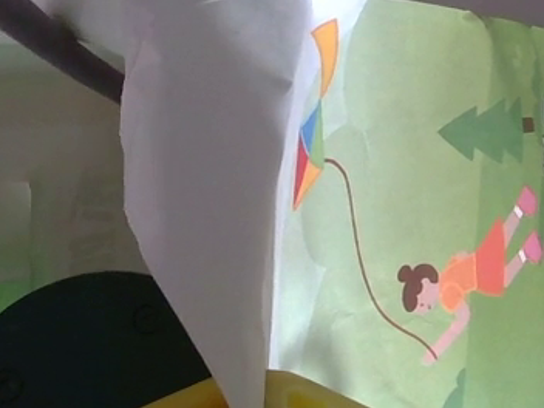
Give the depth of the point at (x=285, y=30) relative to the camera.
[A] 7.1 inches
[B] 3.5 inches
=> [B] 3.5 inches
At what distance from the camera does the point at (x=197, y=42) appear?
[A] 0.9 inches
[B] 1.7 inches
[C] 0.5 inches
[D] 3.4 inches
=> [D] 3.4 inches
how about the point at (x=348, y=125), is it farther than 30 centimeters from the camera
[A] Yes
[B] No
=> [B] No
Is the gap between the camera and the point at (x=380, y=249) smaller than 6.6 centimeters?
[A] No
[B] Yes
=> [A] No
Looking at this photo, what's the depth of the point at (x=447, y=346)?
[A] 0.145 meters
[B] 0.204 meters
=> [A] 0.145 meters
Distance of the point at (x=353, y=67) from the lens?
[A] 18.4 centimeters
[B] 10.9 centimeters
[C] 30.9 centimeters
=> [B] 10.9 centimeters
